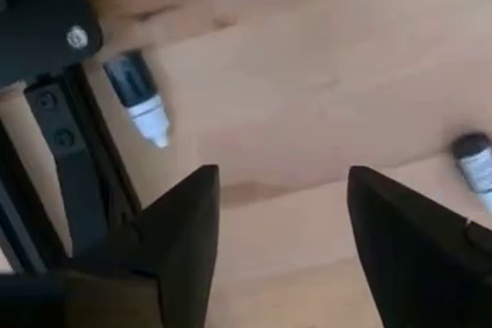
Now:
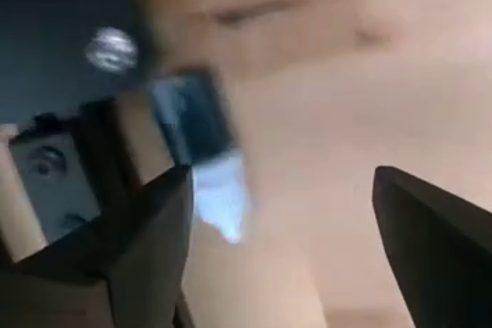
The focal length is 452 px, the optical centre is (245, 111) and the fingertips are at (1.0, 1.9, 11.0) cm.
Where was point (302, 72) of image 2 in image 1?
[187, 43]
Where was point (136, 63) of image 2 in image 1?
[93, 43]
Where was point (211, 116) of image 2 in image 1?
[143, 76]
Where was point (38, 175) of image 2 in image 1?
[41, 106]
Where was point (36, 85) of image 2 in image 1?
[37, 59]
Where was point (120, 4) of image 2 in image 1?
[82, 12]
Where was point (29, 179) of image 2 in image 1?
[37, 110]
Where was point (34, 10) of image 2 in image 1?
[35, 18]
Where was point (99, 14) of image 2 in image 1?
[71, 18]
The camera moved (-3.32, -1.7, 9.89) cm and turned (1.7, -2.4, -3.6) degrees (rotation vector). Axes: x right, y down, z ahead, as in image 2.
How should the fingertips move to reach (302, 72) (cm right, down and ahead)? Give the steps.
Match in image 1: (187, 43)
Lens distortion: small
Without the rotation = (187, 43) rotated by (-1.7, 2.4, 3.6) degrees = (210, 54)
Disparity in x = 210 - 302 = -92 px
Pixels from centre = 210 - 245 = -35 px
Depth = (focal length × move right - pixels from centre × move ahead) / disparity = (452 × (-3.32) - (-35) × 9.89) / (-92) = (-1500.64 - (-346.15)) / (-92) = -1154.49 / (-92) = 12.5 cm
Right of the camera = (x - centre x) × depth / focal length = (302 - 245) × 12.5 / 452 = 1.6 cm
Down from the camera = (y - centre y) × depth / focal length = (72 - 111) × 12.5 / 452 = -1.1 cm
From the fingertips = (right, down, depth) - fingertips = (1.6, -1.1, 12.5) - (1.0, 1.9, 11.0) = (0.6, -3.0, 1.5) cm
Between the fingers? no
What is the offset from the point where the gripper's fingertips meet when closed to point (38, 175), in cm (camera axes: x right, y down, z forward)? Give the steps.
Match in image 1: (41, 106)
Lens distortion: small
Without the rotation = (41, 106) rotated by (-1.7, 2.4, 3.6) degrees = (64, 107)
Disparity in y = 107 - 175 = -68 px
Pixels from centre = 107 - 111 = -4 px
Depth = (focal length × move down - pixels from centre × move ahead) / disparity = (452 × (-1.7) - (-4) × 9.89) / (-68) = (-768.4 - (-39.56)) / (-68) = -728.84 / (-68) = 10.7 cm
Right of the camera = (x - centre x) × depth / focal length = (38 - 245) × 10.7 / 452 = -4.9 cm
Down from the camera = (y - centre y) × depth / focal length = (175 - 111) × 10.7 / 452 = 1.5 cm
From the fingertips = (right, down, depth) - fingertips = (-4.9, 1.5, 10.7) - (1.0, 1.9, 11.0) = (-5.9, -0.4, -0.3) cm
Between the fingers? no
